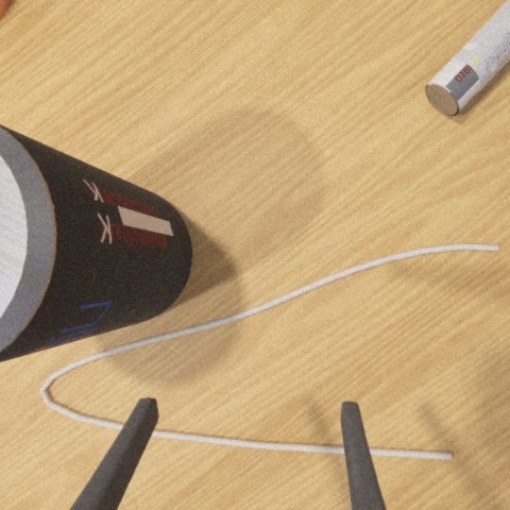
Estimate how far the battery sits to the left or right of the gripper tips.
99 millimetres right or so.
From the wrist cam's point of view, where is the can relative to the gripper's aim, horizontally and vertically?
Move 52 millimetres left and 35 millimetres up to align with the can.
Which side of the fingers is the point at (245, 396) on, and how far over?
Best guess: 16 millimetres left.
Quick check: fingertips to the battery, along the approach axis, how far?
About 125 millimetres along the axis.
Robot, how far up or down in your own frame do you need to shift to line up with the battery?
Roughly 94 millimetres up.
left or right of the jaws: the point at (420, 494)
I'm going with right.
how far to strafe and how far to raise or lower to aim at the point at (341, 154)
That's 34 millimetres right and 48 millimetres up.
